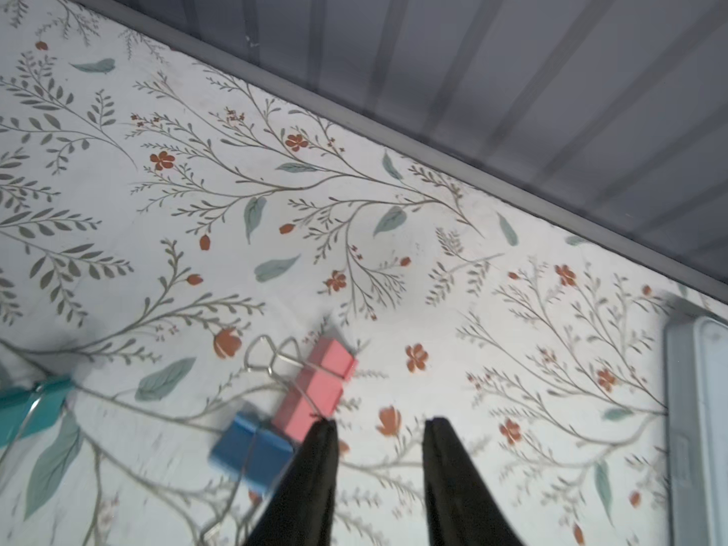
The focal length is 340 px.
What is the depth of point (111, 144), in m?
0.229
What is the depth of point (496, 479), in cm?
20.4
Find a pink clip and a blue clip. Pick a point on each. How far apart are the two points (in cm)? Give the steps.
Pink clip: pixel (331, 364), depth ≈ 19.5 cm
Blue clip: pixel (250, 448), depth ≈ 17.3 cm
Difference in the image plane ≈ 5.0 cm
Depth difference = 19.5 - 17.3 = 2.2 cm
Distance = sqrt(difference in the image plane^2 + depth difference^2) = sqrt(5.0^2 + 2.2^2) = 5.5 cm
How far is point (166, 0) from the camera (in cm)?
29.0
